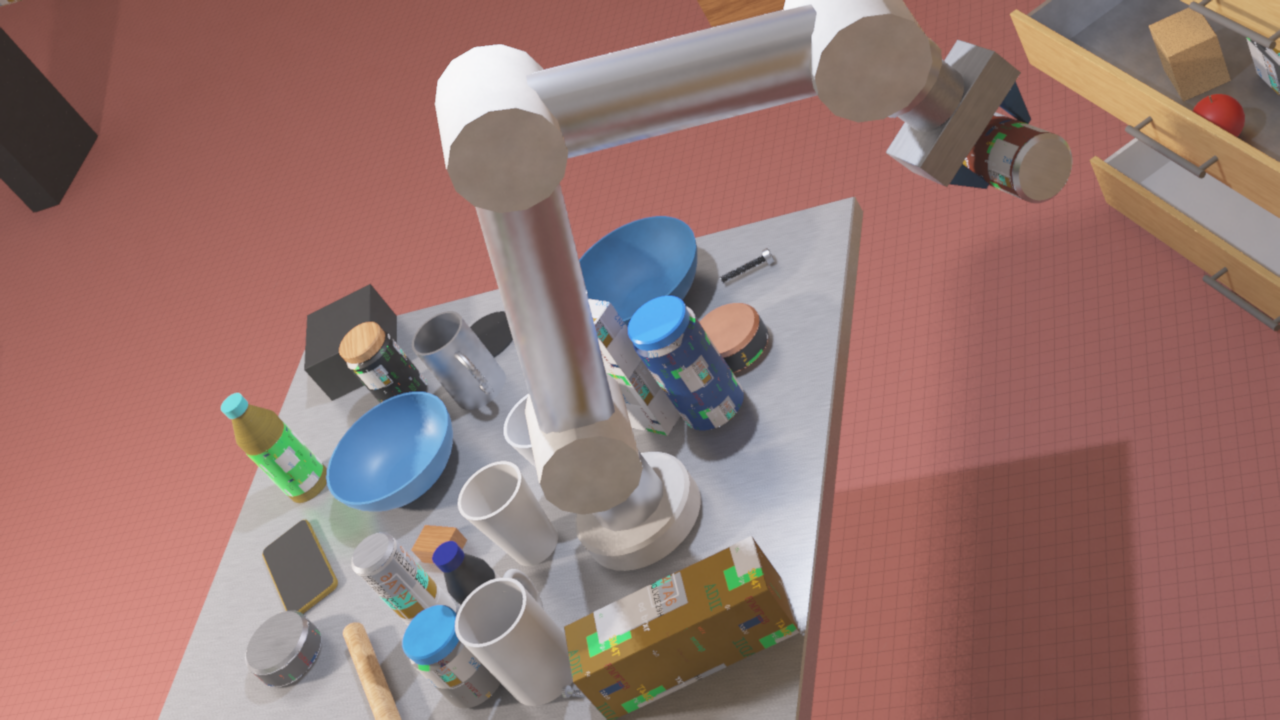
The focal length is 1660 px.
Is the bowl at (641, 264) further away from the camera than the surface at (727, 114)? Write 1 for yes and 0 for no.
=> 1
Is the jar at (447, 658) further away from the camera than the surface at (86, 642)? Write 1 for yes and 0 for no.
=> 0
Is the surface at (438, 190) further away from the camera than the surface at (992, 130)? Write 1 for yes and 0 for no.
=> 1
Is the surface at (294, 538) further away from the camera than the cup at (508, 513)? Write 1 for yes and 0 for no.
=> 1
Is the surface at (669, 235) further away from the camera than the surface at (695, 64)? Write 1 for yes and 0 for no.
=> 1
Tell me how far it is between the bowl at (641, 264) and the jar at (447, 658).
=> 0.61 metres
